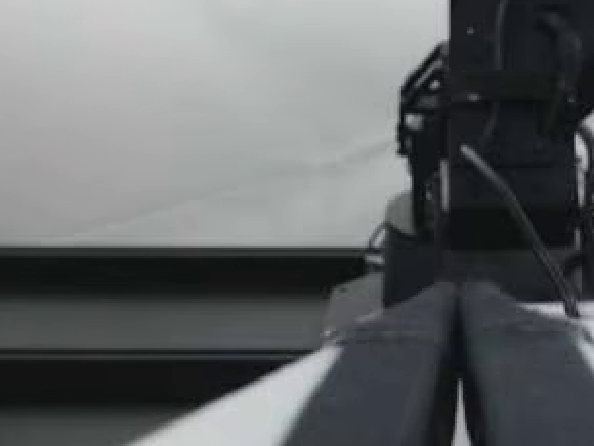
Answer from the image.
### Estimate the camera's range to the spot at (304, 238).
It's roughly 1.015 m from the lens.

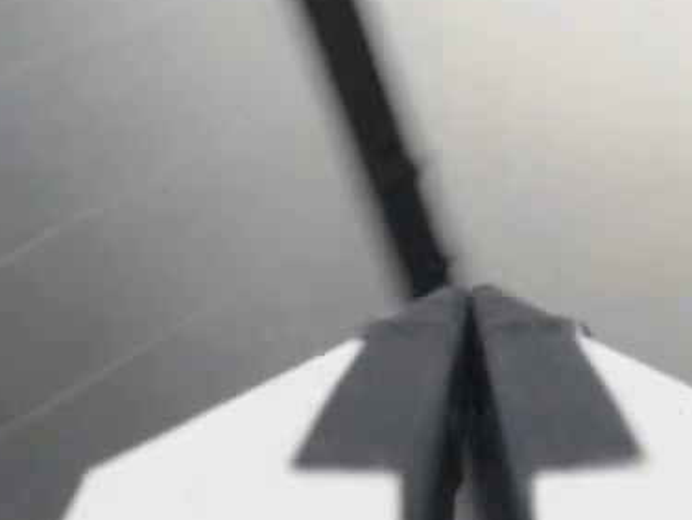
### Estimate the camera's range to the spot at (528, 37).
It's roughly 0.470 m from the lens.

